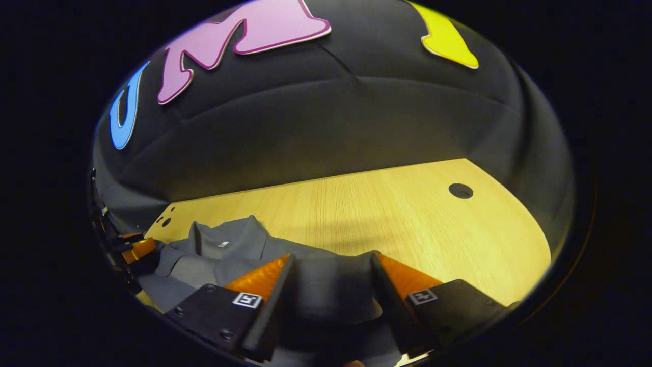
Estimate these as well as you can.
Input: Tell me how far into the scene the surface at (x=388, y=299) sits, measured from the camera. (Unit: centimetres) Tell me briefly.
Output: Measured from the camera, the surface at (x=388, y=299) is 7.3 centimetres away.
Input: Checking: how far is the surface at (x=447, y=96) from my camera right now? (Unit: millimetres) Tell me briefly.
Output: The z-distance from the camera to the surface at (x=447, y=96) is 202 millimetres.
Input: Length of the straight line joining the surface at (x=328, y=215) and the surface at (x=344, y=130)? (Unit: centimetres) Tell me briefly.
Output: The surface at (x=328, y=215) and the surface at (x=344, y=130) sit about 17.2 centimetres from each other.
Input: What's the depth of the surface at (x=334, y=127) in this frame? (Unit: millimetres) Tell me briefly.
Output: The surface at (x=334, y=127) has a depth from the camera of 271 millimetres.
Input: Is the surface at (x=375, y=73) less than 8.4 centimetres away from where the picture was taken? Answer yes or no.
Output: no
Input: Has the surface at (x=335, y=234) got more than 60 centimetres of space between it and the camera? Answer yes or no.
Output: no
